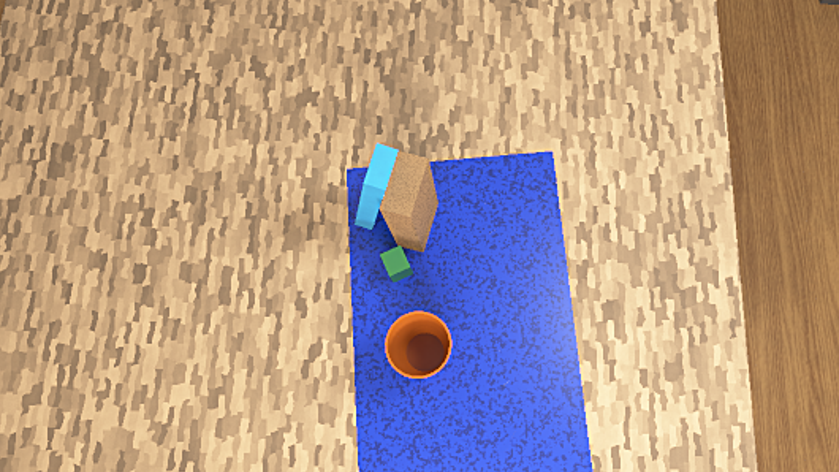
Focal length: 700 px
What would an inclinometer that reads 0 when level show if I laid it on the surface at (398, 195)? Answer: 0°.
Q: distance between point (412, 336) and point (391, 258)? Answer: 116 millimetres.
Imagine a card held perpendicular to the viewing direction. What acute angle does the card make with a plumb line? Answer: 74°.
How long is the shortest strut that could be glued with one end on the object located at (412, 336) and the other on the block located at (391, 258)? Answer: 76 millimetres.
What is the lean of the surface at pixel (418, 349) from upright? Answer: 89°.
